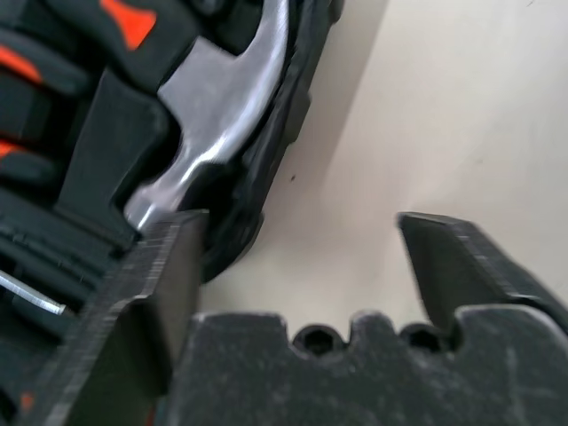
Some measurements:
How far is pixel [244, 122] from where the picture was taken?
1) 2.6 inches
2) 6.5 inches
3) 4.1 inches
3
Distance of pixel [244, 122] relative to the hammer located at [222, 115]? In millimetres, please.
7 millimetres
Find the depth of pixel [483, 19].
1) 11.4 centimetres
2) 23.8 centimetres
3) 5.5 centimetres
1
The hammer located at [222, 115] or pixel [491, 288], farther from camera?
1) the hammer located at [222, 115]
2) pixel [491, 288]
1
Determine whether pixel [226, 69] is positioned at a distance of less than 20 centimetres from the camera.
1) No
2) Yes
2
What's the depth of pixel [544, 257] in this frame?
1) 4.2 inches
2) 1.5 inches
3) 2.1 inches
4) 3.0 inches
1
